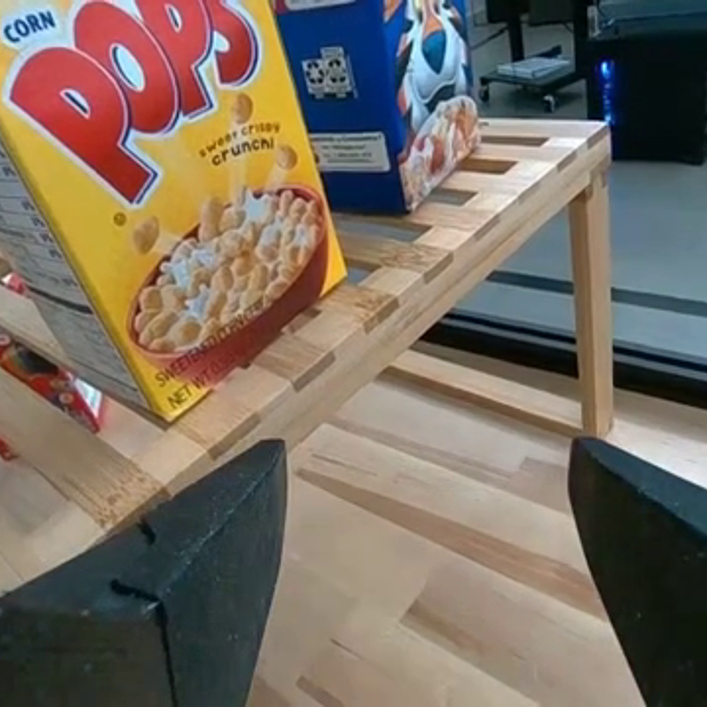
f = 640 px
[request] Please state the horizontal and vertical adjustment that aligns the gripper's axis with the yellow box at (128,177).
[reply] 2.5 in left, then 1.7 in up
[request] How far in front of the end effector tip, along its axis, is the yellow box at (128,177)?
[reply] roughly 1.8 in
